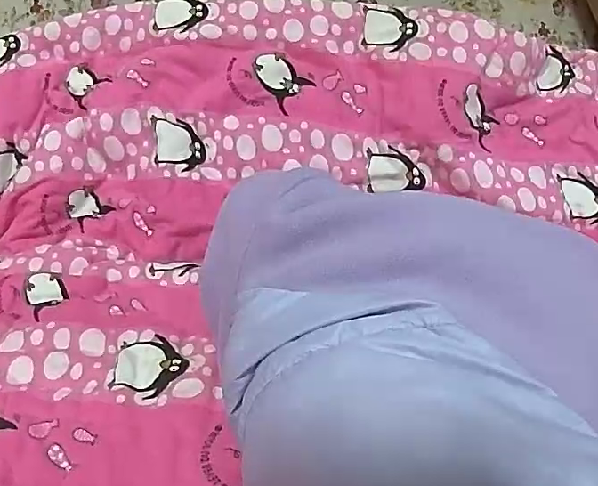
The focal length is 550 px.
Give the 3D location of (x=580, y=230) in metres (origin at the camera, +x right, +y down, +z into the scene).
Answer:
(0.252, -0.022, 0.451)

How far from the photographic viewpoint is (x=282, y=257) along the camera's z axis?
211 mm

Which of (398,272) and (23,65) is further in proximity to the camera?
(23,65)

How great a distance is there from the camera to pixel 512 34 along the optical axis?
43.8 cm

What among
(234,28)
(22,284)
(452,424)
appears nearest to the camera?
(452,424)

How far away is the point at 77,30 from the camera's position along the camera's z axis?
1.530ft

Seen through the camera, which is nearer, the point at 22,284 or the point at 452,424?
the point at 452,424

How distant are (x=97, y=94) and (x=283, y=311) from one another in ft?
1.15

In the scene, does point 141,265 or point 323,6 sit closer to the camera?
point 141,265

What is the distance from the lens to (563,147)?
18.11 inches

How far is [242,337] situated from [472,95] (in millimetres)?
340

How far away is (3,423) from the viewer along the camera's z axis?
0.843ft

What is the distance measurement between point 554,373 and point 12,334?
12.68 inches

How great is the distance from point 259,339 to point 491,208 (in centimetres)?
10.6

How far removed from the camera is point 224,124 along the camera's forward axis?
1.506 feet

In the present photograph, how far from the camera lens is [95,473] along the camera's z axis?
0.767ft

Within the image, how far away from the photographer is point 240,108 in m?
0.46

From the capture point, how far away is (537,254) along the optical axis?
19.8 centimetres

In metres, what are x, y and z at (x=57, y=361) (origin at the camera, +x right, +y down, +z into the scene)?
(-0.148, 0.068, 0.307)

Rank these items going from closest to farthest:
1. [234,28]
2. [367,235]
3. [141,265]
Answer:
[367,235] → [141,265] → [234,28]

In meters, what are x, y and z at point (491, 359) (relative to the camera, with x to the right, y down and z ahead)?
(0.058, 0.033, 0.153)

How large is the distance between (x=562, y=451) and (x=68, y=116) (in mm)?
463

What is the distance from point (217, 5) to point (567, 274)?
1.296ft
